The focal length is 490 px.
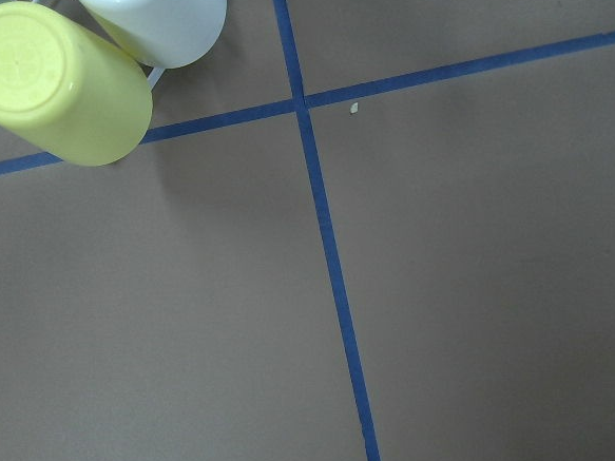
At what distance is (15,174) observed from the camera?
0.373 meters

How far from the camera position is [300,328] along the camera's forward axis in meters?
0.377

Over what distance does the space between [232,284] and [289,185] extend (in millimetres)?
88

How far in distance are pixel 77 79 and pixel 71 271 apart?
201 mm

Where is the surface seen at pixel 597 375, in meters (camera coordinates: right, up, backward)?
(0.224, -0.111, -0.379)

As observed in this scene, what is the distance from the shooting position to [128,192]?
1.226ft

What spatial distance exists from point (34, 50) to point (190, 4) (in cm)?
7.9

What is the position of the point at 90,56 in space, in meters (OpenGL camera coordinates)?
(-0.101, 0.081, -0.227)

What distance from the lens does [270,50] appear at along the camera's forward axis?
14.65 inches

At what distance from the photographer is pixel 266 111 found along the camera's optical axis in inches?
14.69

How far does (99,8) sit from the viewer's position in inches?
8.88

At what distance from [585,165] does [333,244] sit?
0.199 meters

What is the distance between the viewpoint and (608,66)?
0.373 metres

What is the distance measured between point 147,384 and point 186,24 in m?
0.264

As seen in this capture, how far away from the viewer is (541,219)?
14.80 inches

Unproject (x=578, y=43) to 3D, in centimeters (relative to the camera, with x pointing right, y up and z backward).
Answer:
(20.3, 14.0, -37.3)

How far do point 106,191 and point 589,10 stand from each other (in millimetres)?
389

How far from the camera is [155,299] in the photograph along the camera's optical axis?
37.6 cm
